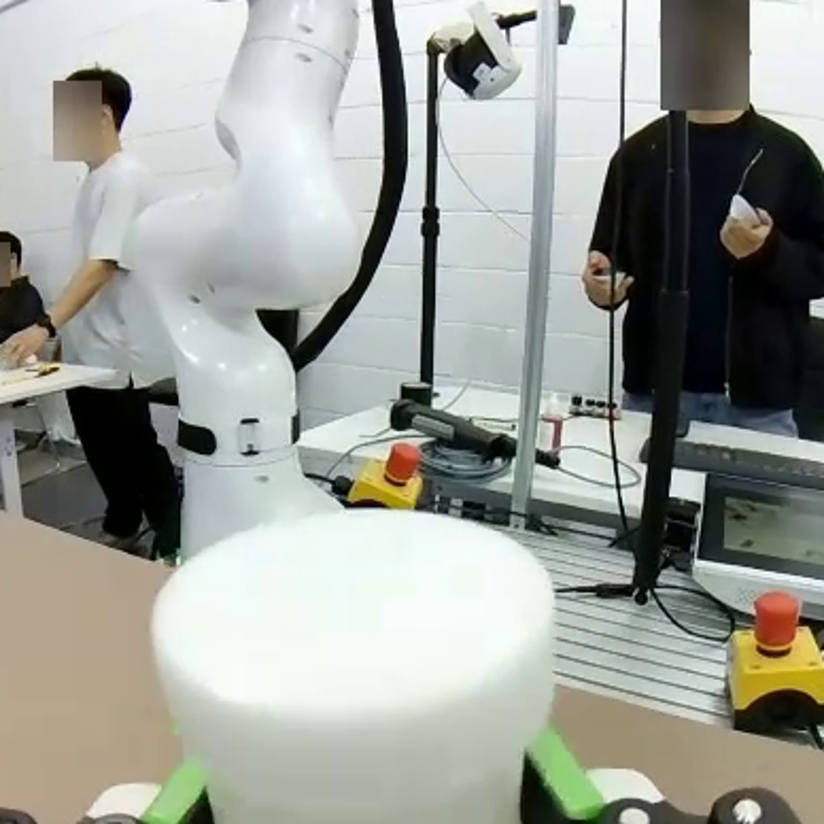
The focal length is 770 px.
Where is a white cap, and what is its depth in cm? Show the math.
Location: (355, 655)
Endpoints: (156, 657), (553, 657)
Span in pixels = 553 - 156 = 397 px
Real span: about 5.8 cm
Depth = focal length * real span / span in pixels = 770 * 5.8 / 397 = 11.2 cm
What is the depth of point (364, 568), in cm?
12.6
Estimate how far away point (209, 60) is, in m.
2.885
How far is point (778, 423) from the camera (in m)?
1.388
